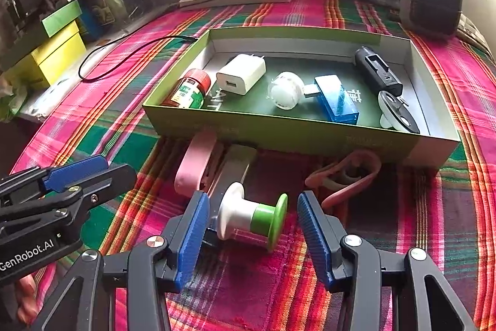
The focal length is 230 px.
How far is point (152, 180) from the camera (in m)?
0.166
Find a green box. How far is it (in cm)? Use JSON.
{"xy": [280, 131], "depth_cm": 14.8}
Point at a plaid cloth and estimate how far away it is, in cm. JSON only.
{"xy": [251, 310], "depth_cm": 10.0}
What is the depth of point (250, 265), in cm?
11.8
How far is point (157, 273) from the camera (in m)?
0.064
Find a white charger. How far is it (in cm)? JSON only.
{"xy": [241, 74], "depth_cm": 20.1}
